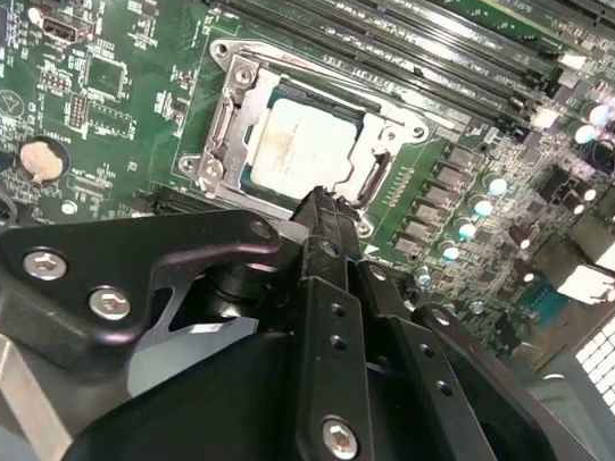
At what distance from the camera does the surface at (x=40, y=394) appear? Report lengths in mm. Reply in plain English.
62 millimeters, roughly.
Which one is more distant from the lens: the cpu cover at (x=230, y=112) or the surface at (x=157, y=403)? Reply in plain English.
the cpu cover at (x=230, y=112)
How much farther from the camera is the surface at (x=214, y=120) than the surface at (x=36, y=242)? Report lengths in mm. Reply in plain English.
Looks like 130 millimeters.
